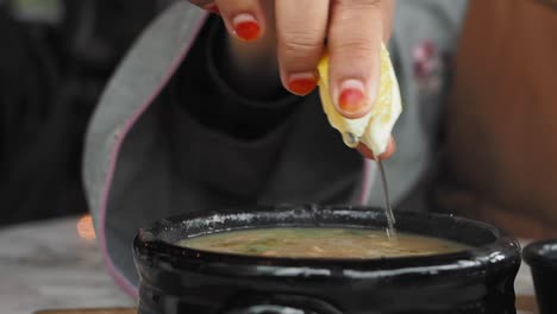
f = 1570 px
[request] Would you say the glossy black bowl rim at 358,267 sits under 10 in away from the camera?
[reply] No.
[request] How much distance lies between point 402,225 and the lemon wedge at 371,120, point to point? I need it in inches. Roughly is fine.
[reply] 3
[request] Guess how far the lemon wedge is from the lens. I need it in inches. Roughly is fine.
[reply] 27
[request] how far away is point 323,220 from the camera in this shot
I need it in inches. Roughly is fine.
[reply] 29
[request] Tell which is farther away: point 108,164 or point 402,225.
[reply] point 108,164
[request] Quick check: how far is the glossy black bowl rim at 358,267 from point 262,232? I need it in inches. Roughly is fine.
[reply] 5
